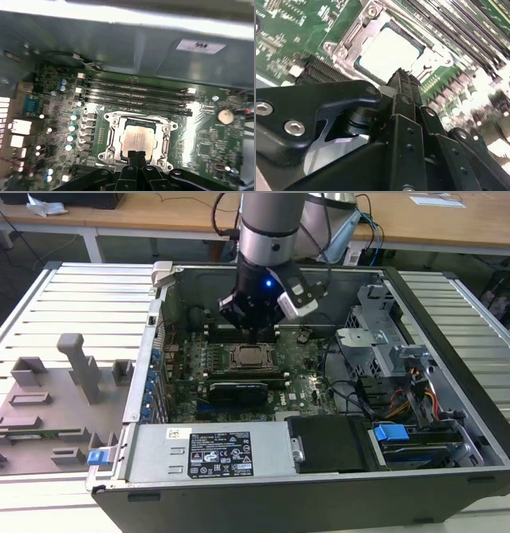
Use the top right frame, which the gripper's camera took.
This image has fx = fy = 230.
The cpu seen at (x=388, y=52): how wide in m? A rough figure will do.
0.04

